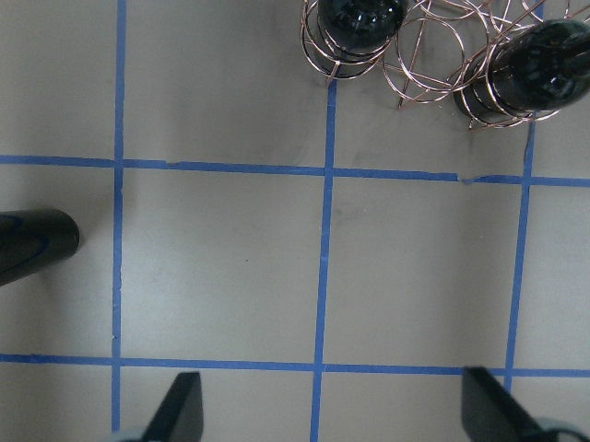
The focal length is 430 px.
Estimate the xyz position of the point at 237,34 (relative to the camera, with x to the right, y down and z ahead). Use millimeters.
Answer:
(-71, -208, 481)

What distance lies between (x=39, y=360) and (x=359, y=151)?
1.502 ft

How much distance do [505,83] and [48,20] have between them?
0.483 metres

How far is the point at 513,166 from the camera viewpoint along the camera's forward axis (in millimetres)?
504

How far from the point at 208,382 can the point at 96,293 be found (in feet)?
0.564

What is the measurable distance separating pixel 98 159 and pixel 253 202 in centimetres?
18.4

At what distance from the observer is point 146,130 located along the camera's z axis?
1.602 feet

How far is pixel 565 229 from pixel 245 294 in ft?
1.291

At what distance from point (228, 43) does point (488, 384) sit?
17.84 inches

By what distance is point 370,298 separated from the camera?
514 millimetres

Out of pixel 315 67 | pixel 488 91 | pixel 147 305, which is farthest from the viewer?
pixel 147 305

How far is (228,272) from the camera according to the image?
1.661ft

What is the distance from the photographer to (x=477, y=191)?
0.506 meters

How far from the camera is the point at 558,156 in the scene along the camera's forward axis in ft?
1.656

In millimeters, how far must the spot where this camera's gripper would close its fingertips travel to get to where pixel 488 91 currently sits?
338

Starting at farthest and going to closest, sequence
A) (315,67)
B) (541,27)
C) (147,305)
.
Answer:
(147,305) → (315,67) → (541,27)

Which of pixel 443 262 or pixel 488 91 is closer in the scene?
pixel 488 91

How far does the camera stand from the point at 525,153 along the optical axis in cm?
50.3

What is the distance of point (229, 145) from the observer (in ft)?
1.616

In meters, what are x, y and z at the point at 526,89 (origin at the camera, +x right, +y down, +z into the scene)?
(0.184, -0.104, 0.345)

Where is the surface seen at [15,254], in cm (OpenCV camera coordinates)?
(-25.6, 3.3, 38.1)

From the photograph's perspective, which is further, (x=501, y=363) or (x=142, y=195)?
(x=501, y=363)

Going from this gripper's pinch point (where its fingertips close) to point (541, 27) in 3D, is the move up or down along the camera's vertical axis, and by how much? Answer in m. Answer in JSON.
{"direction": "up", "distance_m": 0.211}

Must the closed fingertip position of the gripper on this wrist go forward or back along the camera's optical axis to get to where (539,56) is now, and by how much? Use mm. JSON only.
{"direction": "forward", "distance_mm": 170}

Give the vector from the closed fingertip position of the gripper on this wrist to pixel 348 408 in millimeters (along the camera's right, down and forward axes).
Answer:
(48, 175, 367)

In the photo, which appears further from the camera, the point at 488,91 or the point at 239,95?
the point at 239,95

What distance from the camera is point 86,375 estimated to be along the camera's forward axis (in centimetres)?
51.3
